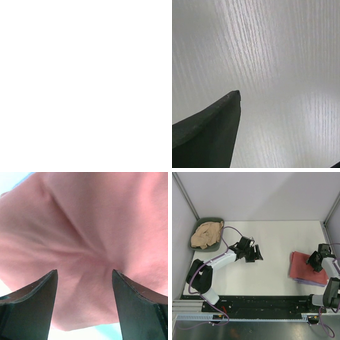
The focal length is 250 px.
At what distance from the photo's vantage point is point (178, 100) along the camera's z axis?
21.0cm

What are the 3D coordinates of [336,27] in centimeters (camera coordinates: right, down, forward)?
(8.6, -6.1, 24.8)

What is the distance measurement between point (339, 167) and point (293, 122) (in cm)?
15.0

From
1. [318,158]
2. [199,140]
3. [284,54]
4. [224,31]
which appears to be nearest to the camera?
[199,140]

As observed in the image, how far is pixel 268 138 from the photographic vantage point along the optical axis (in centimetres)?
27.4

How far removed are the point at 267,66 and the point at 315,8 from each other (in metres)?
0.074

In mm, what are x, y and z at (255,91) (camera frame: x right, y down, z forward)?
(0, 7, 238)

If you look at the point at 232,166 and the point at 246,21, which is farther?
the point at 232,166

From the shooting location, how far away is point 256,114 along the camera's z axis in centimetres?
25.1

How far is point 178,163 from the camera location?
7.7cm

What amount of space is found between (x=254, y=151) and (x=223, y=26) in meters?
0.144

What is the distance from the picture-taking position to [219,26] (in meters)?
0.195

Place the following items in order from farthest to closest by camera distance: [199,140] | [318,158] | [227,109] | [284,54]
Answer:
1. [318,158]
2. [284,54]
3. [227,109]
4. [199,140]

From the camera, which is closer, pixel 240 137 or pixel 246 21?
pixel 246 21

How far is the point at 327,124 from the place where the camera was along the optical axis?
0.311m

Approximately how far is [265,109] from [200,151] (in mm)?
164

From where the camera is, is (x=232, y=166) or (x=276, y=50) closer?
(x=276, y=50)

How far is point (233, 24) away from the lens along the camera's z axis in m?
0.200

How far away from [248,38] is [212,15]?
0.037 m

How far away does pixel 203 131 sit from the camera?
0.094m

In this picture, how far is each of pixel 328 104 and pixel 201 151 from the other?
9.02 inches

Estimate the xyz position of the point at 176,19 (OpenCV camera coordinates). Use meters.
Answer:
(-0.056, -0.047, 0.182)

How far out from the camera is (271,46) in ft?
0.735
